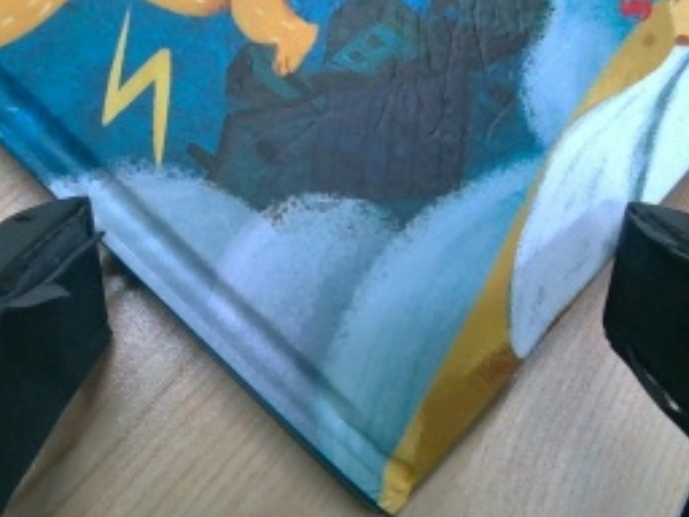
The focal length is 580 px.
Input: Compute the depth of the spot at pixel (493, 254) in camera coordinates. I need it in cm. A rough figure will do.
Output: 10 centimetres.
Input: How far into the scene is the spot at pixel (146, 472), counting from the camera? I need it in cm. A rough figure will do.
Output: 9 centimetres.
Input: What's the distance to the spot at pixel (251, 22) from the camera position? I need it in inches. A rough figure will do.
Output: 4 inches.
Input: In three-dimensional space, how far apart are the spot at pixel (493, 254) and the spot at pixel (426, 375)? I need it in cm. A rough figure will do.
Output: 2 centimetres.
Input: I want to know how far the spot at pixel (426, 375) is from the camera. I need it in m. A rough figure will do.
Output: 0.09 metres.
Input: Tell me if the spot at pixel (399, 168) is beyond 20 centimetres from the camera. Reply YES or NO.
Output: NO.
